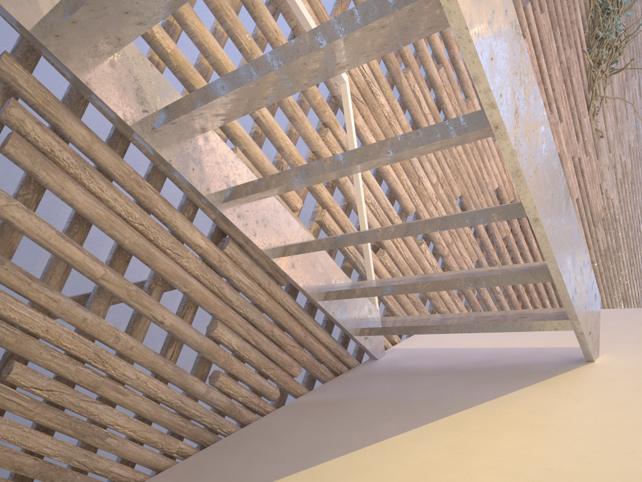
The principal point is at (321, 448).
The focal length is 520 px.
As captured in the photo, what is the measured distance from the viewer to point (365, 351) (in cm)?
133

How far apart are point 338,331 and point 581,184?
1.67m

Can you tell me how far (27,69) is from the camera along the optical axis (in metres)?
0.74

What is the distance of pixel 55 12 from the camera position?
2.11ft

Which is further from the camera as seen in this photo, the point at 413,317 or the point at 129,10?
the point at 413,317

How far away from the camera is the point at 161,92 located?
811 millimetres

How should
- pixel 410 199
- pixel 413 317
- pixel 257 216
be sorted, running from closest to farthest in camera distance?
pixel 257 216, pixel 413 317, pixel 410 199

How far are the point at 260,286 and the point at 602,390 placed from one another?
678 millimetres

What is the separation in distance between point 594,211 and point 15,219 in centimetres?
324

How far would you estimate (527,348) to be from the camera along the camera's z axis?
1199 mm

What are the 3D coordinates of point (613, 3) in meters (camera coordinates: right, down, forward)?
(1.51, -2.30, 2.67)

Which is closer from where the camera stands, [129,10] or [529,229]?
[129,10]

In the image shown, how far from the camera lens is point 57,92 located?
223 cm

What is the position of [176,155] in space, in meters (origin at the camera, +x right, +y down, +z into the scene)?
(-0.24, -0.48, 0.84)

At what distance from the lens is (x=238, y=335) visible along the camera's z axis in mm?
1047

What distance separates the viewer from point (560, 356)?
1.10 meters

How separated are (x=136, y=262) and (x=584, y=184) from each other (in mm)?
2442

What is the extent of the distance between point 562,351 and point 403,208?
0.65 meters

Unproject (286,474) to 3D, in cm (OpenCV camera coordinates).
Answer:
(-5, 4, 81)

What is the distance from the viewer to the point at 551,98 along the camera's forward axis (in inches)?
88.7

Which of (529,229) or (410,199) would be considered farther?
(529,229)

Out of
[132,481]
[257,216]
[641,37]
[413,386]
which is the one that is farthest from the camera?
[641,37]

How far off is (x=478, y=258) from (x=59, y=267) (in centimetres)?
151
